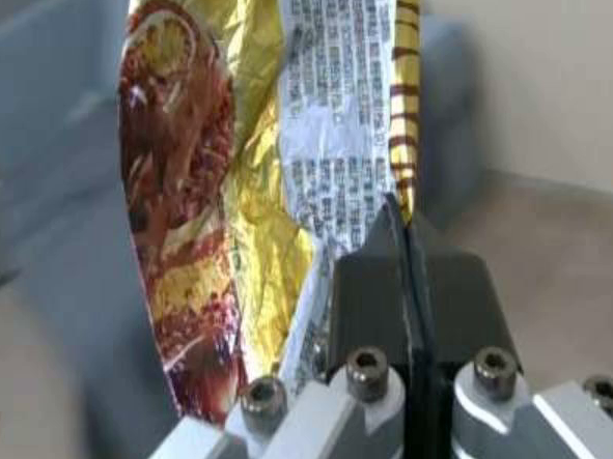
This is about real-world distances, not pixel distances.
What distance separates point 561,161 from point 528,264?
0.679 feet

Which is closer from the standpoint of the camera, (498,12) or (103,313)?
(103,313)

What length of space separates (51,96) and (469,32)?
132.5cm

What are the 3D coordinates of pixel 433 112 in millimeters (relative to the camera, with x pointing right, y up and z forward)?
(225, 154, 886)

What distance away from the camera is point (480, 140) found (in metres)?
0.990

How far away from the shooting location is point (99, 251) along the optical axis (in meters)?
0.929

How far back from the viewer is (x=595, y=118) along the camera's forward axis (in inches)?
34.77

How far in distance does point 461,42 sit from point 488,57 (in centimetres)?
8.4

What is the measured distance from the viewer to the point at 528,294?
2.769 ft

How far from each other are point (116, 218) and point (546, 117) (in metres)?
0.844

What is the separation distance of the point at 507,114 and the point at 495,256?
24.3cm

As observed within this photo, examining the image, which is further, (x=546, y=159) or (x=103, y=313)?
(x=546, y=159)

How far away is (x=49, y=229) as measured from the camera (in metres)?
1.131

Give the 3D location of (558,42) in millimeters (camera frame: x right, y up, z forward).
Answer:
(456, 254, 884)

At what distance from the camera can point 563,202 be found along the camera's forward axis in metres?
0.964

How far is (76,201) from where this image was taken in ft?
3.898

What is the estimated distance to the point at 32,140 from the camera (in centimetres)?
169.9

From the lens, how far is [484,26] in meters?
0.998

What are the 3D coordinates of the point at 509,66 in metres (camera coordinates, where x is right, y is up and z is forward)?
(0.408, 0.245, 0.989)

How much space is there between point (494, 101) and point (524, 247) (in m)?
0.232
